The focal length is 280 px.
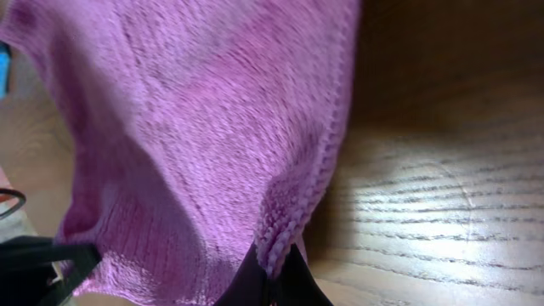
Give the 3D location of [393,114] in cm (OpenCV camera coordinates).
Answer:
(4.5, -1.4, 10.1)

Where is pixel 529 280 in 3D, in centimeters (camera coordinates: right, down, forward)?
(8.9, 4.4, 9.3)

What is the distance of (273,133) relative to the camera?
5.26 inches

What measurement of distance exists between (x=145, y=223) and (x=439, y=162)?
0.196 m

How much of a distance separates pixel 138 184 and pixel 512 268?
22.1cm

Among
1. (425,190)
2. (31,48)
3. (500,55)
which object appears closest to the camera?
(500,55)

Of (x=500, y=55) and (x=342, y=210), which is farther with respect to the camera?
(x=342, y=210)

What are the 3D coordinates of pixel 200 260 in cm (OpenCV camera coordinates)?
(-4.9, 7.8, 19.6)

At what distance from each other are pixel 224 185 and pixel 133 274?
10.0cm

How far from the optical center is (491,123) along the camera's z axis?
0.279ft

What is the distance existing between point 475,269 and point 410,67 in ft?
0.260

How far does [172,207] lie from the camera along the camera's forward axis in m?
0.203

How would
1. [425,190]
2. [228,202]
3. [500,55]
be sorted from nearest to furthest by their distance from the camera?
[500,55] < [425,190] < [228,202]

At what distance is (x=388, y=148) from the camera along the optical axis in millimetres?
106

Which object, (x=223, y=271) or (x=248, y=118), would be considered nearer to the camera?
(x=248, y=118)

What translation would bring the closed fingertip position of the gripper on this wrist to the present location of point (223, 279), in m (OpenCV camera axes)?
(-0.030, 0.051, 0.090)

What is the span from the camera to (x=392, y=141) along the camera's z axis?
10.5cm

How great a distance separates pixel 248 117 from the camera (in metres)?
0.139

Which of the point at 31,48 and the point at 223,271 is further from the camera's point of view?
the point at 31,48

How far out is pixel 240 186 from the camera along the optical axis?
0.514 ft

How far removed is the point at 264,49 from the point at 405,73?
0.194 ft

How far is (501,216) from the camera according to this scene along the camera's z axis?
3.61 inches

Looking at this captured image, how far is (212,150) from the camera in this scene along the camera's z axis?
162mm

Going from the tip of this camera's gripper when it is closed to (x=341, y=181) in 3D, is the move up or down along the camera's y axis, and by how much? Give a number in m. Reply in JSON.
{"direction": "up", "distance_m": 0.021}

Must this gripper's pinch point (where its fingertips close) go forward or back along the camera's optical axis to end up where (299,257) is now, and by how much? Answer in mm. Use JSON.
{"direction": "back", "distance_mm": 22}

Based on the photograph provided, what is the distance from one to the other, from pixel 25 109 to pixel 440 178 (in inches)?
19.48

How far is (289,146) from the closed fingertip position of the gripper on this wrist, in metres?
0.052
